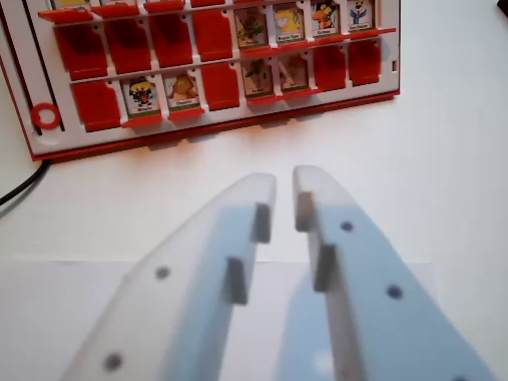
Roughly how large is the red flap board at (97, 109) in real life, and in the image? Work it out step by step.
True span ~ 3.6 cm
Opposite edges: (92, 83), (101, 130)
Span in pixels = sqrt((101 - 92)**2 + (130 - 83)**2) = 48 px
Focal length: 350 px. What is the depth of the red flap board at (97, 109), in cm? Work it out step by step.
Depth = focal length * true span / span in pixels = 350 * 3.6 / 48 = 26.2 cm
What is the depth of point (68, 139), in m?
0.26
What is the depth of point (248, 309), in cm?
22.5
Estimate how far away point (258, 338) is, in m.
0.22
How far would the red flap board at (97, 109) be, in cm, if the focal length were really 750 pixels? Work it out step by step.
Depth = focal length * true span / span in pixels = 750 * 3.6 / 48 = 56.2 cm
